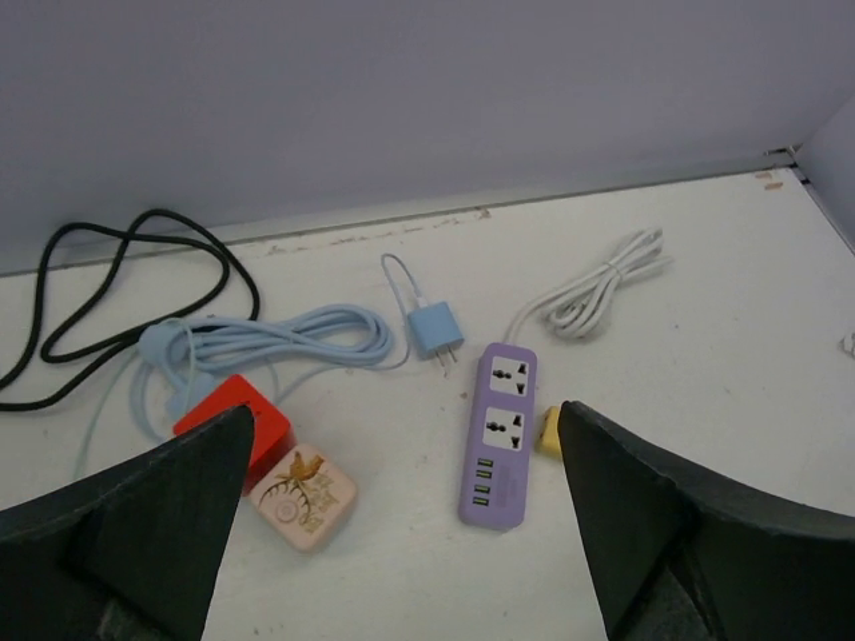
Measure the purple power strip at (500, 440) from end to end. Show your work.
Real size: about 16.0 cm
Edge pixels: (488, 527), (514, 345)
Size in pixels = sqrt((514 - 488)^2 + (527 - 345)^2) = 184 px
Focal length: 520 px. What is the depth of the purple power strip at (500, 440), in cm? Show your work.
Depth = focal length * real size / size in pixels = 520 * 16.0 / 184 = 45.2 cm
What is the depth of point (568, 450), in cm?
13.8
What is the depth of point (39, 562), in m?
0.07
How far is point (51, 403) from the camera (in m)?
0.42
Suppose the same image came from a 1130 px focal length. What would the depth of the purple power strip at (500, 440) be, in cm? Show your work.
Depth = focal length * real size / size in pixels = 1130 * 16.0 / 184 = 98.3 cm
